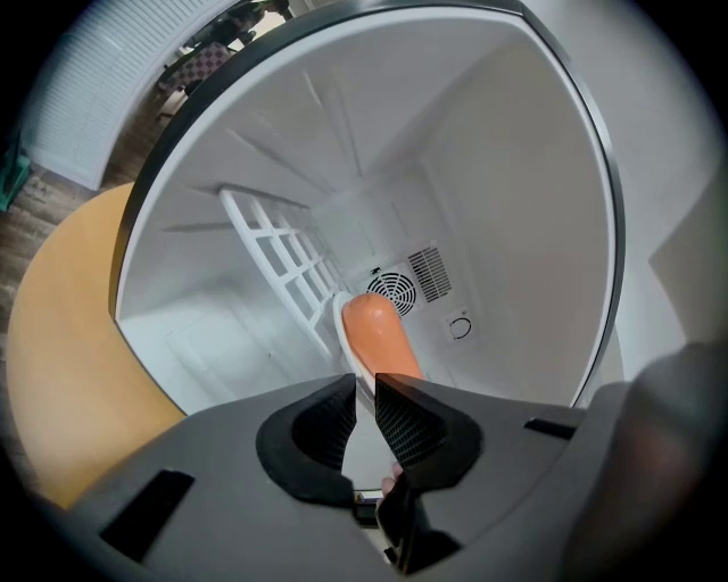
Does the back-wall fan vent located at (397, 291) fall at a range of less than 30 cm from the camera?
A) No B) Yes
Answer:
B
What depth does the camera see the point at (516, 319) at?
A) 16.6 cm B) 25.2 cm
Answer:
A
In the actual world, the back-wall fan vent located at (397, 291) is how far from the point at (323, 276)?
A) 8.5 cm B) 12.7 cm
Answer:
B
So how far is the point at (418, 307) from the point at (350, 283)?
A) 24.6 cm B) 5.7 cm C) 11.8 cm D) 51.0 cm
Answer:
C
